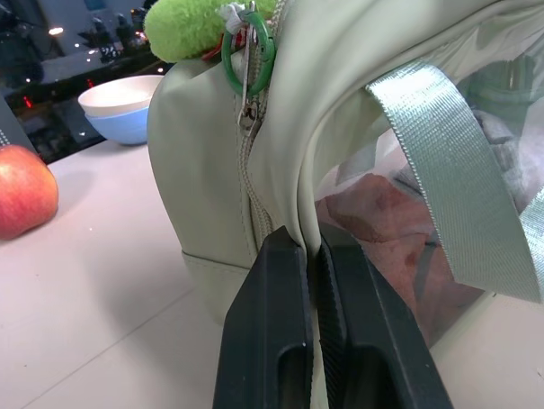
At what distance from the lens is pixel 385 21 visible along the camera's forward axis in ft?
0.267

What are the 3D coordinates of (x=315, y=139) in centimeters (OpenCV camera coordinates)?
(1.0, -1.5, 8.0)

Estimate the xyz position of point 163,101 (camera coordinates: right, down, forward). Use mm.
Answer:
(-41, -39, 133)

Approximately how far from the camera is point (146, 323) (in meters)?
0.227

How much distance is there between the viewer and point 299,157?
0.079 m

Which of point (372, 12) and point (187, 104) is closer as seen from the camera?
point (372, 12)

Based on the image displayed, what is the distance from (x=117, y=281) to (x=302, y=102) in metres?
0.238

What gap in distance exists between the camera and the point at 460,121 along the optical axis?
84mm

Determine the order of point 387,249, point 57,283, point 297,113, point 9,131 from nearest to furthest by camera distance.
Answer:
point 297,113, point 387,249, point 57,283, point 9,131

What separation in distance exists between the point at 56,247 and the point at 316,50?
32.2 cm

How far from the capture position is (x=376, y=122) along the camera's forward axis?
93mm

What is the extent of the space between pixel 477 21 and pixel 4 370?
295mm

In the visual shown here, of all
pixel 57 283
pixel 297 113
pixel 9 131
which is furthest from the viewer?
pixel 9 131

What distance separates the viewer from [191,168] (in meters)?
0.135

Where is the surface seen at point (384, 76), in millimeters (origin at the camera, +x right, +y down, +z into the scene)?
(27, -31, 84)

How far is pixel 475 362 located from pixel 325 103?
6.35 inches

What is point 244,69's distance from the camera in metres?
0.103

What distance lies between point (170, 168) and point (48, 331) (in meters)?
0.178

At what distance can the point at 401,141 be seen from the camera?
0.278 feet

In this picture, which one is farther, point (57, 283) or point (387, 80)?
point (57, 283)

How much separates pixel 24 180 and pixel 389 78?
14.42 inches

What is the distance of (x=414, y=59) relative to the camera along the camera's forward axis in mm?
87

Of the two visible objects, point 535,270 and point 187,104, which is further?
point 187,104
